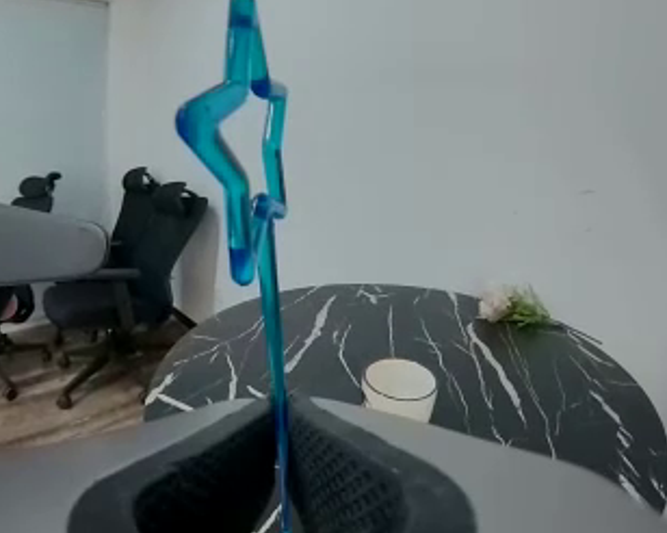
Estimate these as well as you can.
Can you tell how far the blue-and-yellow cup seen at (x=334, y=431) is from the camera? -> Not in this picture.
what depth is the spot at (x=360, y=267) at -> About 1112 millimeters.
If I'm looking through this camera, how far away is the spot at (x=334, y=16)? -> About 947 millimeters.
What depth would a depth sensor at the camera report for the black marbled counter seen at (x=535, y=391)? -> About 499 millimeters.
